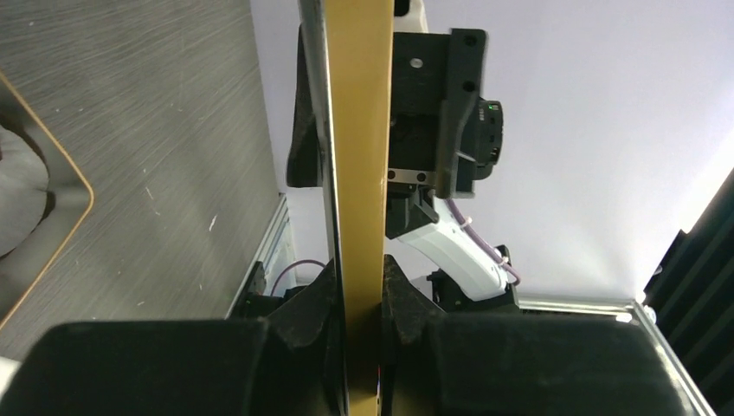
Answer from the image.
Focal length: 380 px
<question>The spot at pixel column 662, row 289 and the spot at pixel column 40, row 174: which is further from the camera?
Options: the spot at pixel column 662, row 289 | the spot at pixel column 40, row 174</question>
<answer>the spot at pixel column 662, row 289</answer>
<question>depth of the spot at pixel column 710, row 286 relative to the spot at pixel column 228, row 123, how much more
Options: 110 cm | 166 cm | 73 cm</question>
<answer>166 cm</answer>
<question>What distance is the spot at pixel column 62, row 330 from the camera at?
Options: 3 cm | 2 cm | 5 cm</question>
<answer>3 cm</answer>
